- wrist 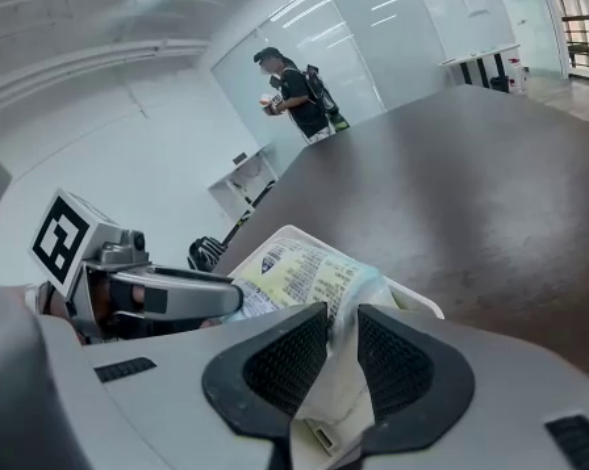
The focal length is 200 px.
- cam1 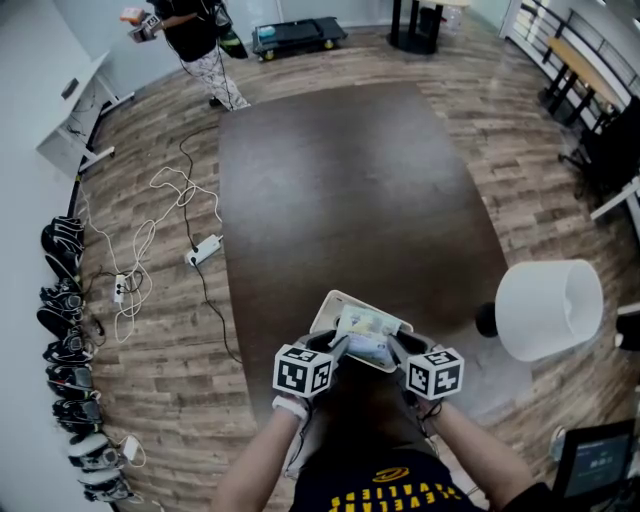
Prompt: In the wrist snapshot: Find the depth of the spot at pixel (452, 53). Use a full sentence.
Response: The z-distance from the camera to the spot at pixel (452, 53) is 4.4 ft.

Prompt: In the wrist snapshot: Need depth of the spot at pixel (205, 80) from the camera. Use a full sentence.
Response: From the look of it, the spot at pixel (205, 80) is 8.7 ft from the camera.

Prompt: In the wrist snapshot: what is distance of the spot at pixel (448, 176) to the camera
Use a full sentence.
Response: From the lens, the spot at pixel (448, 176) is about 0.7 ft away.

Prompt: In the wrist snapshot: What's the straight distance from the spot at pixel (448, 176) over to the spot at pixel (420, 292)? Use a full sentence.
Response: The estimated distance from the spot at pixel (420, 292) to the spot at pixel (448, 176) is 0.6 ft.

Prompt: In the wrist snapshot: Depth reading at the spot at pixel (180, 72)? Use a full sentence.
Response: The distance between the lens and the spot at pixel (180, 72) is 7.7 ft.

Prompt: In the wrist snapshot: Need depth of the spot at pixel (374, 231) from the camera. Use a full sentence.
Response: The spot at pixel (374, 231) has a depth from the camera of 0.8 ft.

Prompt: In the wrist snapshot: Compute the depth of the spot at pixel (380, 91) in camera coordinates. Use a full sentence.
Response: The spot at pixel (380, 91) is at a depth of 6.8 ft.

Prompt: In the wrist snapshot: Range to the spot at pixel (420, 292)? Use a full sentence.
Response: From where the picture was taken, the spot at pixel (420, 292) is about 0.5 ft away.

